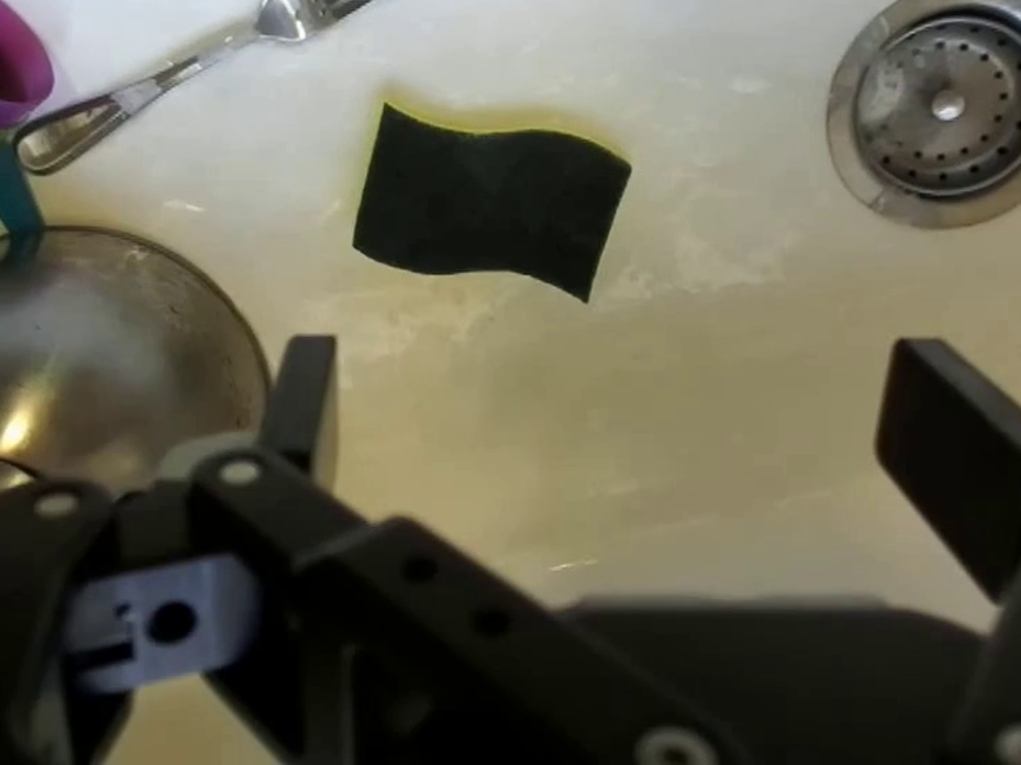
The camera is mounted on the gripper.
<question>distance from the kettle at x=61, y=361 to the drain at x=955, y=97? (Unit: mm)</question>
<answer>410 mm.</answer>
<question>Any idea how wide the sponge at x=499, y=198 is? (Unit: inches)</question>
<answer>2.6 in.</answer>
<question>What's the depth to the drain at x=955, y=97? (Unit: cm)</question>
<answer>46.5 cm.</answer>
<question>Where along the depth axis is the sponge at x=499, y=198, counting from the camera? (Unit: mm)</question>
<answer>465 mm.</answer>
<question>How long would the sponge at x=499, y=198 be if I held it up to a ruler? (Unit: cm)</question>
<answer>11.5 cm.</answer>
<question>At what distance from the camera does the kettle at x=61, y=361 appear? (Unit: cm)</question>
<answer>41.1 cm.</answer>
